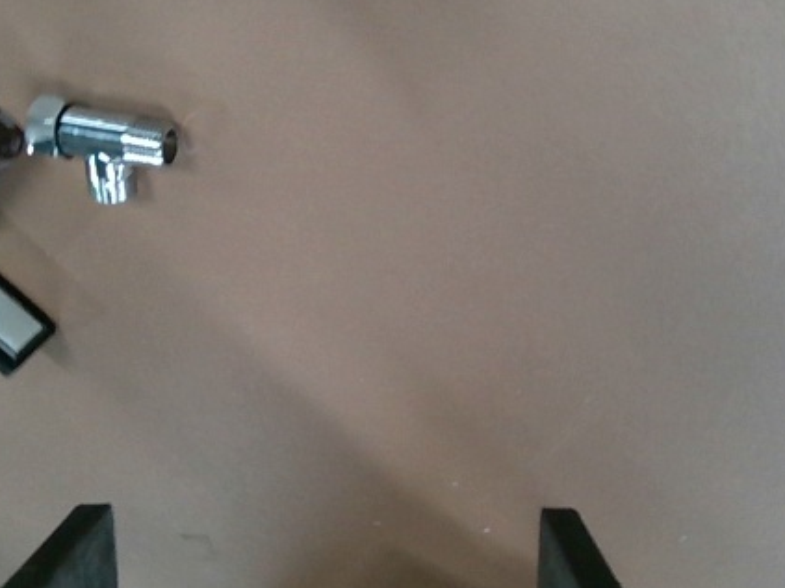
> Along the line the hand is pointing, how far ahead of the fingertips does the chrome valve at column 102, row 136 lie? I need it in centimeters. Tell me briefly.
13 centimetres from the fingertips.
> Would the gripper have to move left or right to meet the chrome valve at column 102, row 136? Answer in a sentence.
I'm going with left.
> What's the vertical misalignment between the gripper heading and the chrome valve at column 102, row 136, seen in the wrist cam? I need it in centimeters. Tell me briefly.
Approximately 11 centimetres up.
